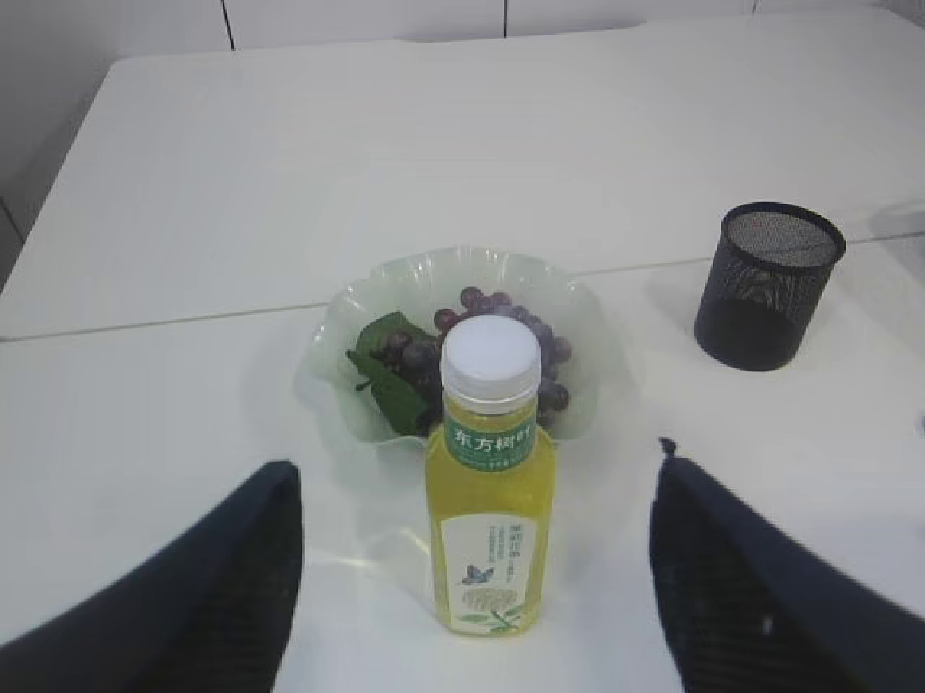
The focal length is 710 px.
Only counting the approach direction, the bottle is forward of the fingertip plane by 15.7 centimetres.
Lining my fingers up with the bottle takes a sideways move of 0.8 centimetres to the right.
